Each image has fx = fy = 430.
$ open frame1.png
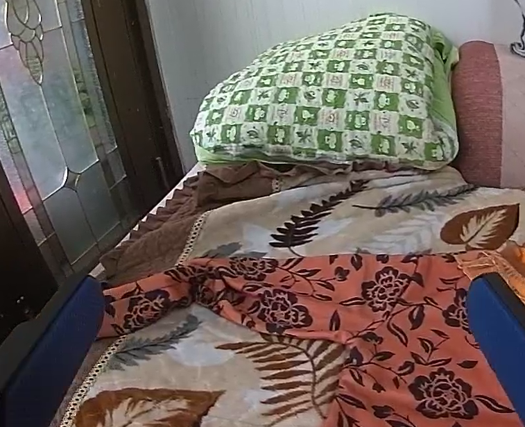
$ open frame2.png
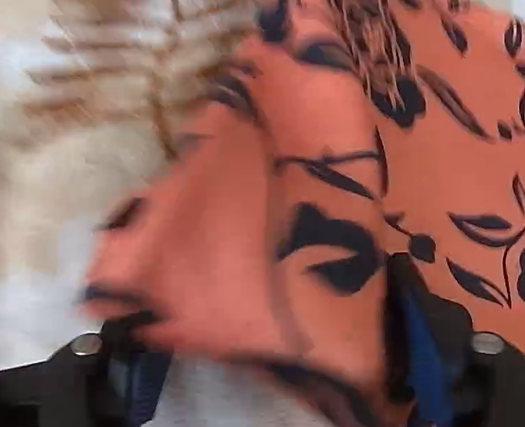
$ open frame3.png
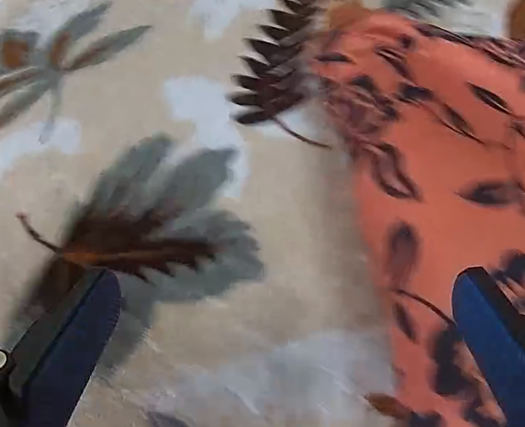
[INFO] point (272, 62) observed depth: 29.7 cm
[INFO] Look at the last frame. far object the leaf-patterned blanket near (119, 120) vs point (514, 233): the leaf-patterned blanket near (119, 120)
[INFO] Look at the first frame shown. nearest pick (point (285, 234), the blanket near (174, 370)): the blanket near (174, 370)
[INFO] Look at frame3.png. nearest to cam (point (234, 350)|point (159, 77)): point (234, 350)
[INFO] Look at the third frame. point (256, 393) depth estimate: 19.0 cm
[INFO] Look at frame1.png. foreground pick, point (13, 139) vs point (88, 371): point (88, 371)
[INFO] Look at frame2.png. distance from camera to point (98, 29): 16.8 cm
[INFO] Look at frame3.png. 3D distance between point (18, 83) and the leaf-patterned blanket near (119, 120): 10.9 cm
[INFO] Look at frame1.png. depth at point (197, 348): 50.4 cm
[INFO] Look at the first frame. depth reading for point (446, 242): 60.5 cm
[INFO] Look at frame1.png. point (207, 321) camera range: 54.7 cm
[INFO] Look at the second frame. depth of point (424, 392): 8.1 cm
